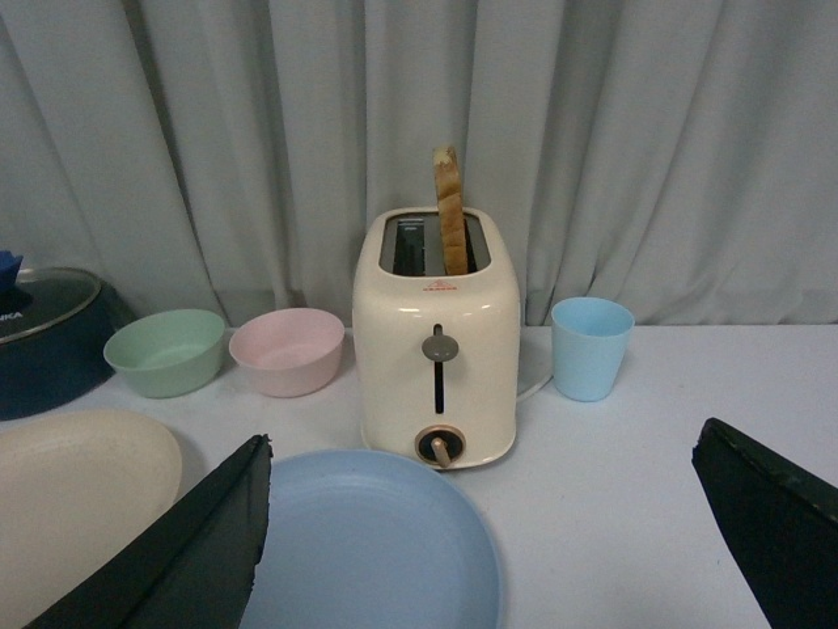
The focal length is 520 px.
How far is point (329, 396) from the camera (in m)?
0.530
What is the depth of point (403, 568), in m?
0.358
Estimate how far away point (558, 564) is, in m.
0.366
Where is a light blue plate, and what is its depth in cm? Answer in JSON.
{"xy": [376, 543], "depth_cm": 37.7}
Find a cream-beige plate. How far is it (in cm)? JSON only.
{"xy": [88, 477], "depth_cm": 43.7}
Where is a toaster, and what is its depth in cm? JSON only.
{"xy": [437, 334], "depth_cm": 35.8}
